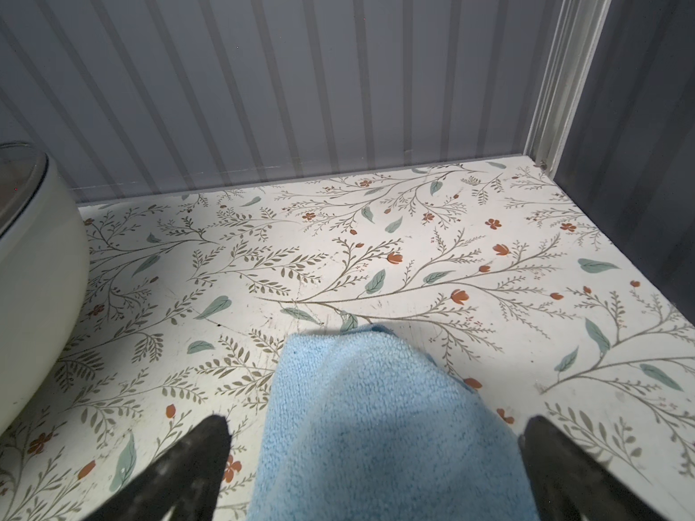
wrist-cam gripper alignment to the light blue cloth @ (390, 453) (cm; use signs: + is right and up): [0, -4]
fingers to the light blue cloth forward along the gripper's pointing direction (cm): 2
